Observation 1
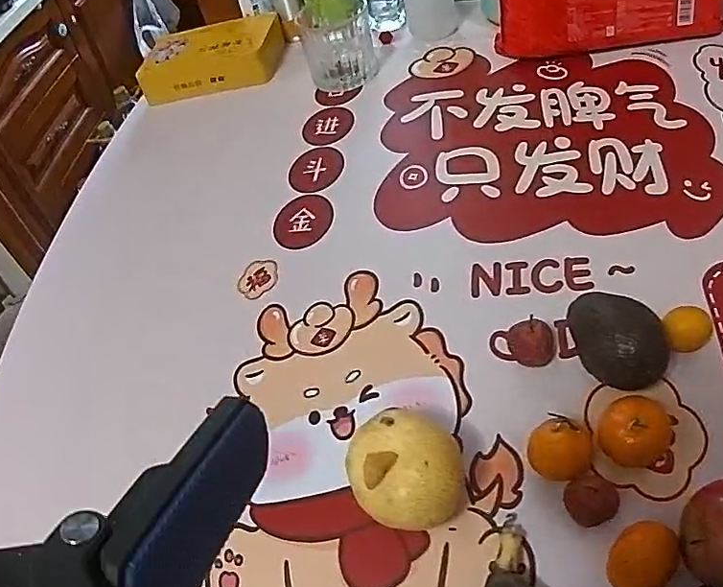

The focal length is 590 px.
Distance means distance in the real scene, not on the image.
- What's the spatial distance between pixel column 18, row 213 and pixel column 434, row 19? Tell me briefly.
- They're about 43.7 inches apart.
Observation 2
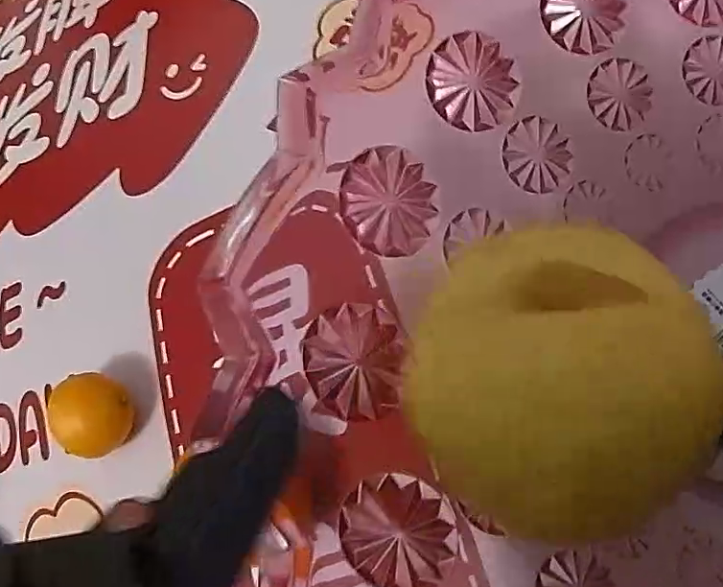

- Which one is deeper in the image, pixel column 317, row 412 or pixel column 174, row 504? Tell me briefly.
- Farther: pixel column 317, row 412
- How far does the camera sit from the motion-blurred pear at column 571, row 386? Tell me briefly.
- It's roughly 3.6 inches from the lens.
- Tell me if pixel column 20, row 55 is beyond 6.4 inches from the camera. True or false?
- true
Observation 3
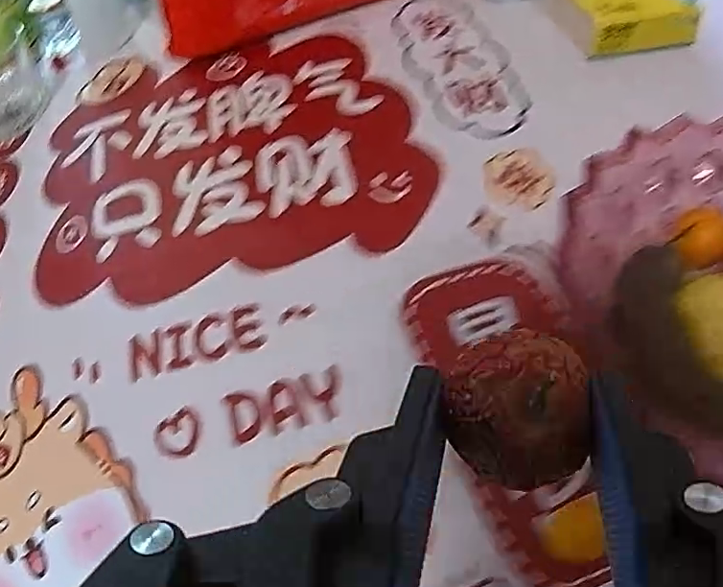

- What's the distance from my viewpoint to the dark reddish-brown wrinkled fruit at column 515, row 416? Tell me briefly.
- Estimated at 4.1 inches.
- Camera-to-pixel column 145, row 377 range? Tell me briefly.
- Depth: 13.8 inches.
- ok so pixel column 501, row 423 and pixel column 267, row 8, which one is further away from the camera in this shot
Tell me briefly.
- That would be pixel column 267, row 8.
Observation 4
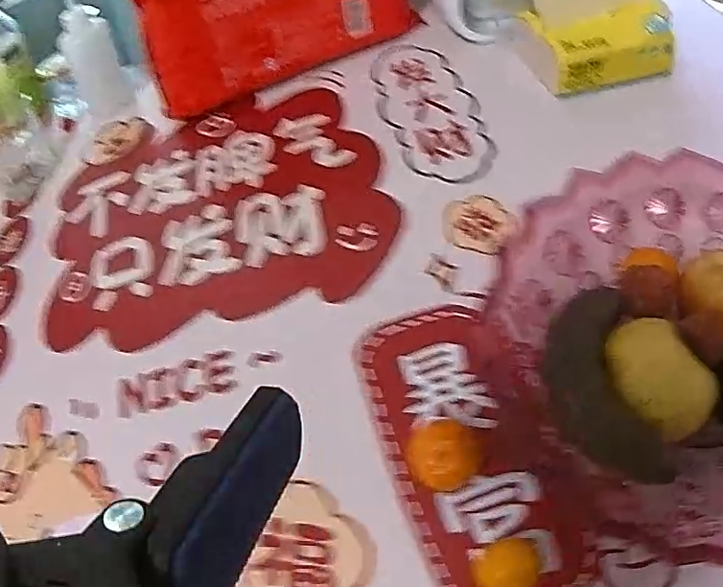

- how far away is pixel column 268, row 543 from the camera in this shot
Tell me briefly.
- Looks like 12.8 inches.
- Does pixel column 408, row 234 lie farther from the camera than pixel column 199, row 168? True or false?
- false
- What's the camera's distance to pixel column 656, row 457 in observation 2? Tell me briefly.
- The depth is 3.6 inches.
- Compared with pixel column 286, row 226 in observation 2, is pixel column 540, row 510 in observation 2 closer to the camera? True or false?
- true
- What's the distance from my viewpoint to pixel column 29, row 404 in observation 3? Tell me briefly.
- Maybe 13.7 inches.
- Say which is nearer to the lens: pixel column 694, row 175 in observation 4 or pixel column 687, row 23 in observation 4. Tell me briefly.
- Pixel column 694, row 175 in observation 4 is in front.
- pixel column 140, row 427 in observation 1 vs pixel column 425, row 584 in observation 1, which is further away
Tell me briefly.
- My answer is pixel column 140, row 427 in observation 1.
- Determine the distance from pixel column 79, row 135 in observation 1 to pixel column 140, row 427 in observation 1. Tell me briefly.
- I get 55.5 inches.
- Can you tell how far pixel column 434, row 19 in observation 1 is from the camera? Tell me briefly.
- It's 25.5 inches away.
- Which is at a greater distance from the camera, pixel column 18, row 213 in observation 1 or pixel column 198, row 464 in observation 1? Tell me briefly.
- Pixel column 18, row 213 in observation 1 is more distant.
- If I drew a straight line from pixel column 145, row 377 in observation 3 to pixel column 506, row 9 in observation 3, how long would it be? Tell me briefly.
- Somewhere around 18.8 inches.
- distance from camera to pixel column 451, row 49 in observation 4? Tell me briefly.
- About 22.9 inches from the camera.
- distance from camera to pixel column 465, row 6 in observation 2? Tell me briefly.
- It's about 5.9 inches away.
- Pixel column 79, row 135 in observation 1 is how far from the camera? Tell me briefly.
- Close to 61.0 inches.
